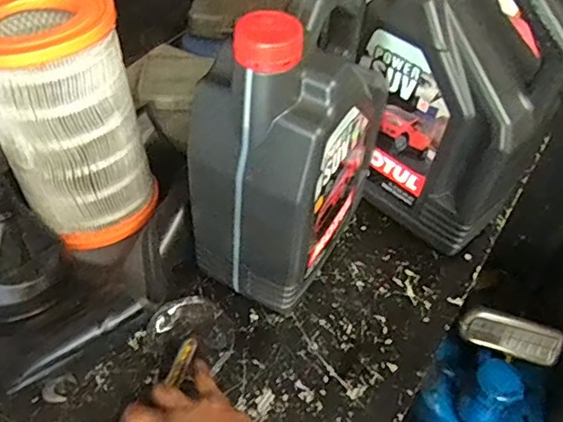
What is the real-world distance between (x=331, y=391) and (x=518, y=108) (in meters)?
0.355

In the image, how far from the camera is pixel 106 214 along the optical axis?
647mm

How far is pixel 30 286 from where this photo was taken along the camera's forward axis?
562mm

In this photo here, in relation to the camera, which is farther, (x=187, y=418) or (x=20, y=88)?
(x=20, y=88)

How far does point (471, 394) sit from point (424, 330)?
2.079ft

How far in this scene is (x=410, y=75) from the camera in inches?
24.04

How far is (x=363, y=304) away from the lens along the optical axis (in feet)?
2.206

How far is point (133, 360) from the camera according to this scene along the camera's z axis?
602 mm

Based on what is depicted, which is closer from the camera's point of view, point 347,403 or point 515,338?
point 347,403

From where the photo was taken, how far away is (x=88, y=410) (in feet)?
1.849

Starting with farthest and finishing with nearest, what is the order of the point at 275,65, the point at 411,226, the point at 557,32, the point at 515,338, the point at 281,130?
the point at 515,338
the point at 411,226
the point at 557,32
the point at 281,130
the point at 275,65

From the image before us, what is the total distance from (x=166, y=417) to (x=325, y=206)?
0.249 metres

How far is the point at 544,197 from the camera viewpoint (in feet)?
4.026

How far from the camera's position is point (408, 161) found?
0.677 meters

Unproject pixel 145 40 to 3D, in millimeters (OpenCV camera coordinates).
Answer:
(-238, -298, 945)

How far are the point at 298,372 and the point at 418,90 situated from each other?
339 millimetres

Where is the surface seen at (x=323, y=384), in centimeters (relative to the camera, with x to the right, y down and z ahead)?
(4.5, 18.8, 60.3)

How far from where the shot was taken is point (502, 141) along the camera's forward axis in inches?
22.69

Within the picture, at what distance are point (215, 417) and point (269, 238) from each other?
176mm

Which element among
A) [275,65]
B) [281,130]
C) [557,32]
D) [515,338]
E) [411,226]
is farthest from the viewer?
[515,338]

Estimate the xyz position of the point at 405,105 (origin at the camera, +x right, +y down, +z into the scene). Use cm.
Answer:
(14.3, -12.3, 63.8)

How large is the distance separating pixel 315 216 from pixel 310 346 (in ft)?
0.570

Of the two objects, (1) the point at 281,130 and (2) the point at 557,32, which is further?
(2) the point at 557,32
